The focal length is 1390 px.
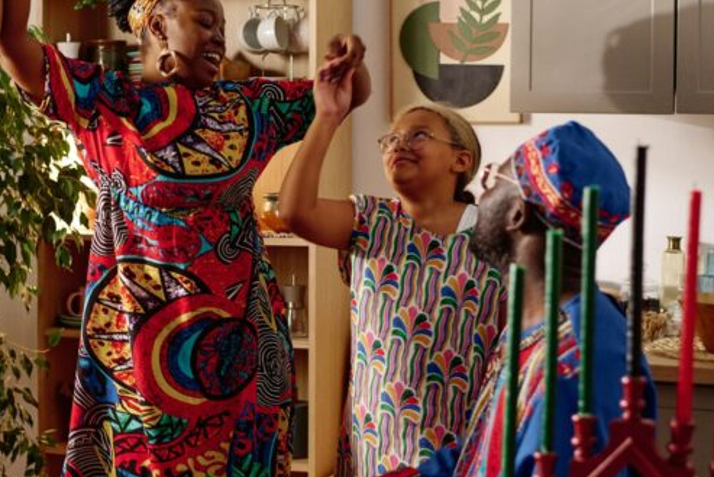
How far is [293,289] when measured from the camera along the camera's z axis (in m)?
4.01

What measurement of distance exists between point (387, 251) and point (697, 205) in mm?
1280

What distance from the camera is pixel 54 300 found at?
13.7 ft

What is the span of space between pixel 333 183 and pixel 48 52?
5.81ft

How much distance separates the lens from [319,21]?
3.80 m

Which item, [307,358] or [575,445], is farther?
[307,358]

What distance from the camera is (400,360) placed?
2.46 metres

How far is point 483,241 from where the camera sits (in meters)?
1.79

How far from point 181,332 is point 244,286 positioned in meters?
0.14

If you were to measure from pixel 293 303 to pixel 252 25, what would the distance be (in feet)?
2.65

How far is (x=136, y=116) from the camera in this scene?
230cm

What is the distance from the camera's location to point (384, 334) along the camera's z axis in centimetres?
248

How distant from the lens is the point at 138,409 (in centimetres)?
234

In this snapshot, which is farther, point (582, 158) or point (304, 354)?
point (304, 354)

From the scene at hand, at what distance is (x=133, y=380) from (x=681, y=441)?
1252 mm

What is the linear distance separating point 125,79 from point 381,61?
182 cm

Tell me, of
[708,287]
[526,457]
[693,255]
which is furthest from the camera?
[708,287]

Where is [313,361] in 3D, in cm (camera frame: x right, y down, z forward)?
(-12, 34, 384)

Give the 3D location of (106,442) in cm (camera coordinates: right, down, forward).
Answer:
(-43, 35, 238)

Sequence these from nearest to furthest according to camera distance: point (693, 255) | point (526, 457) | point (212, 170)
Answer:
1. point (693, 255)
2. point (526, 457)
3. point (212, 170)

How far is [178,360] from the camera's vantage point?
91.7 inches

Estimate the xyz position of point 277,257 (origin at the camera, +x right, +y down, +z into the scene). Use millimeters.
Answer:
(-242, 57, 4226)

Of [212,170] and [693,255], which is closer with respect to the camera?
[693,255]
